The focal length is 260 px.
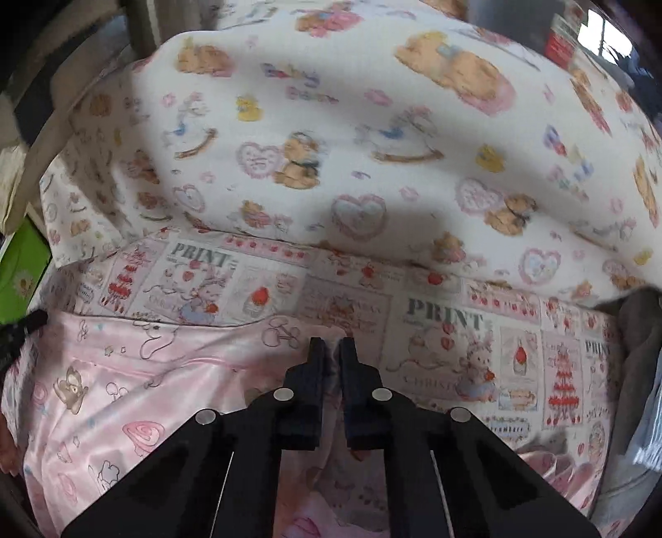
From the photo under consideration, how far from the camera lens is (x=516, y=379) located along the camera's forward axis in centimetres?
12.1

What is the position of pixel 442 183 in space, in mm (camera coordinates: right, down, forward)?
(61, -53, 123)

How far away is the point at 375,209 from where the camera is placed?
147 millimetres

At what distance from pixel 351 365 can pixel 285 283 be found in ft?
0.252

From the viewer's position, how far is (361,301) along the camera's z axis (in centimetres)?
15.1

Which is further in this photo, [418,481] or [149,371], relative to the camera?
[149,371]

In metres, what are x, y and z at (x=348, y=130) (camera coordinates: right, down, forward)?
(0.009, -0.077, 0.115)

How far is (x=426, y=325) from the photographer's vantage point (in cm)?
14.3

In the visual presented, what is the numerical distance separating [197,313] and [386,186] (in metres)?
0.138

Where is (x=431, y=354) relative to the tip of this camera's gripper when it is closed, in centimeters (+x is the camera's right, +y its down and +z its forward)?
(5.6, 0.6, 0.4)

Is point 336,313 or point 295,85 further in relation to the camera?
point 336,313

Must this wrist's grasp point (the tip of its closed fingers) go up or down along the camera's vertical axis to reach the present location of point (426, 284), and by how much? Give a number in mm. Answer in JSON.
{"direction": "up", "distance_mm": 33}

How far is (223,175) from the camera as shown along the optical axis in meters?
0.149

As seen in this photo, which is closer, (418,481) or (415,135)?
(418,481)

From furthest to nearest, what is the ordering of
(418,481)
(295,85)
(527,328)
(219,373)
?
(527,328), (219,373), (295,85), (418,481)

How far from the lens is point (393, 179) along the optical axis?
13.2 cm

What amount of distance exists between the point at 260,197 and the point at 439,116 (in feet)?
0.389

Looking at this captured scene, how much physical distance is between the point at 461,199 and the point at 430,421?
4.54 inches

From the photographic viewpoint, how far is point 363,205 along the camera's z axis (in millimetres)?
148

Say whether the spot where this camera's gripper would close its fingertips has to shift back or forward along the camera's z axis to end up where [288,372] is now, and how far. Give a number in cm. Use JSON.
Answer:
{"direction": "back", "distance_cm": 3.5}

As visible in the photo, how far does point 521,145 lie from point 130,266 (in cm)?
27.0

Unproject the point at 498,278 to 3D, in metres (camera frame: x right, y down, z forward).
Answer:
(0.116, -0.001, 0.150)

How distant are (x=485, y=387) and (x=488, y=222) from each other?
98 millimetres

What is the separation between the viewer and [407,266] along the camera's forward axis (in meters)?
0.165

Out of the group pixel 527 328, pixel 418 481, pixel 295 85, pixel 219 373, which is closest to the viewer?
pixel 418 481

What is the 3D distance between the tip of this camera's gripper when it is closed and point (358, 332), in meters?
0.020

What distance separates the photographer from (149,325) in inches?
5.44
